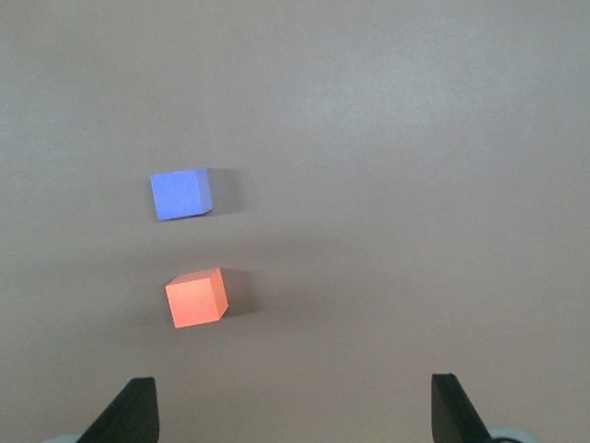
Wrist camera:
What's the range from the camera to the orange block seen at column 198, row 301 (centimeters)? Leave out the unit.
62.6
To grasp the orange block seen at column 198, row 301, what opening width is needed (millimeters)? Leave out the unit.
74
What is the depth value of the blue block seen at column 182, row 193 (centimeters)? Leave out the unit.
60.5
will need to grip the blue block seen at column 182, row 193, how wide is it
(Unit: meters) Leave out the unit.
0.069
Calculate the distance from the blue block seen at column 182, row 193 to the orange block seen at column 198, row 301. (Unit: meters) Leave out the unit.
0.147
